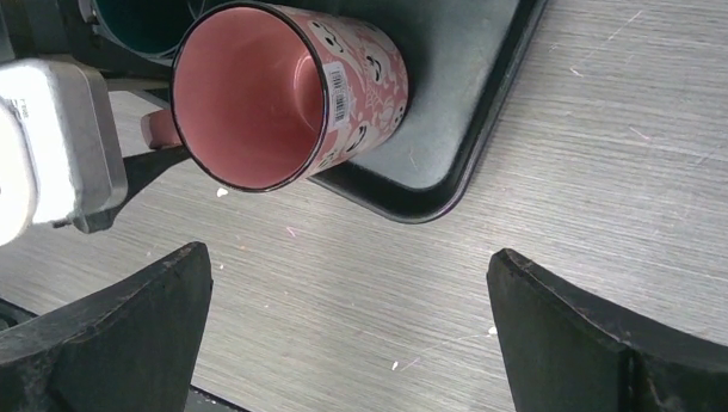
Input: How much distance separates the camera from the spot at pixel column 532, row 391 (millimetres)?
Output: Estimated at 113 mm.
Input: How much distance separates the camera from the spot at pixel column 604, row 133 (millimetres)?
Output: Estimated at 287 mm.
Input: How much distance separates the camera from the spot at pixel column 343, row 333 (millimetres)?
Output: Estimated at 392 mm.
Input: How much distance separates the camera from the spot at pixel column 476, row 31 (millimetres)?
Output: Estimated at 298 mm.
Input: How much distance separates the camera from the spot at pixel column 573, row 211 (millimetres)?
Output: Estimated at 305 mm.
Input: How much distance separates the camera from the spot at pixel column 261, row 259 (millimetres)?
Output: Estimated at 404 mm.
